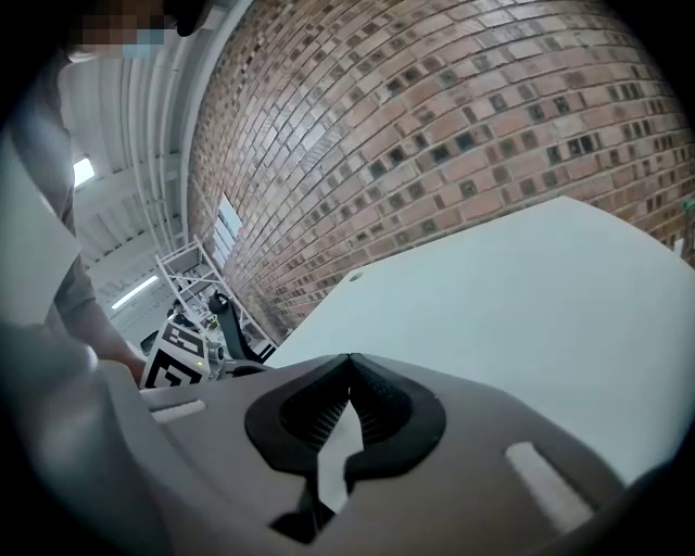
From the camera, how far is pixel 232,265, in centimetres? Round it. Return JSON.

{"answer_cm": 148}

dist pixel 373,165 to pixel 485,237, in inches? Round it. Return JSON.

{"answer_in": 15}

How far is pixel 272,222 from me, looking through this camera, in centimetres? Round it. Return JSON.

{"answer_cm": 83}

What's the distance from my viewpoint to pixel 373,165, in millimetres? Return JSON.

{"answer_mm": 462}

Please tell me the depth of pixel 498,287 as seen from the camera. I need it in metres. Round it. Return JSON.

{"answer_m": 0.19}

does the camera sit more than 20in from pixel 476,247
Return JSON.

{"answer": false}

